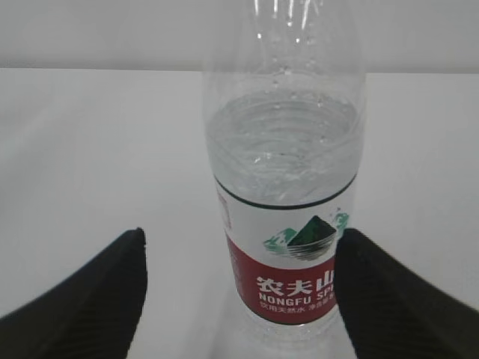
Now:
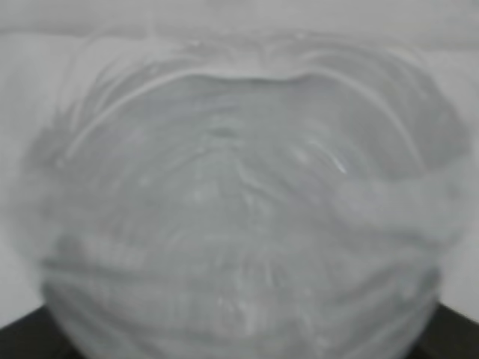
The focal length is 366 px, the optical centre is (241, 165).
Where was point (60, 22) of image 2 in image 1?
[112, 58]
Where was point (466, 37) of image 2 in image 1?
[437, 61]
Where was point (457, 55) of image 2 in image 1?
[428, 76]
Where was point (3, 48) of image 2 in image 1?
[67, 80]
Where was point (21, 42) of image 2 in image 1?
[81, 75]
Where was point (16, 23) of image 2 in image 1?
[75, 60]
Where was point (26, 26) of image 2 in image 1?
[83, 62]
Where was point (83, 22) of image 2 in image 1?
[130, 58]
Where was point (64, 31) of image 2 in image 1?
[115, 65]
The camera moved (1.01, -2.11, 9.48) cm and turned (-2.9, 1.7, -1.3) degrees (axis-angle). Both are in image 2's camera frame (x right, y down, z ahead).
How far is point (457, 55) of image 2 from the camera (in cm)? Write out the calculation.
Match in image 1: (428, 76)
Lens distortion: small
Without the rotation = (428, 76) rotated by (2.9, -1.7, 1.3) degrees = (419, 62)
Parallax in x = 419 - 457 = -38 px
Pixels from centre = 419 - 241 = 178 px
Depth = (focal length * move right - pixels from centre * move ahead) / parallax = (366 * 1.01 - 178 * 9.48) / (-38) = (369.66 - 1687.44) / (-38) = -1317.78 / (-38) = 34.7 cm
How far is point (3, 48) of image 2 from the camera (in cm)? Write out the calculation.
Match in image 1: (67, 80)
Lens distortion: small
Without the rotation = (67, 80) rotated by (2.9, -1.7, 1.3) degrees = (53, 55)
Parallax in x = 53 - 3 = 50 px
Pixels from centre = 53 - 241 = -188 px
Depth = (focal length * move right - pixels from centre * move ahead) / parallax = (366 * 1.01 - (-188) * 9.48) / 50 = (369.66 - (-1782.24)) / 50 = 2151.9 / 50 = 43.0 cm
